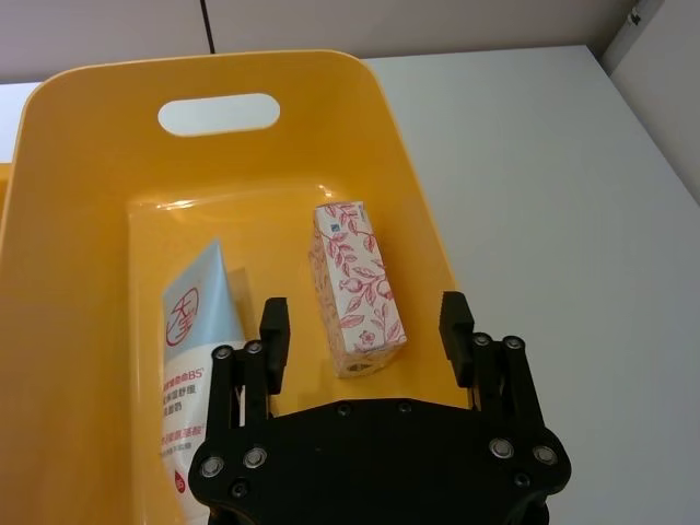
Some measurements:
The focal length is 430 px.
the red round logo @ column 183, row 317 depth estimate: 264 mm
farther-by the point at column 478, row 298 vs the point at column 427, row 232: 106 mm
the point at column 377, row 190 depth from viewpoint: 299 mm
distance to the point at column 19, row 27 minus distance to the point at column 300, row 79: 47 mm
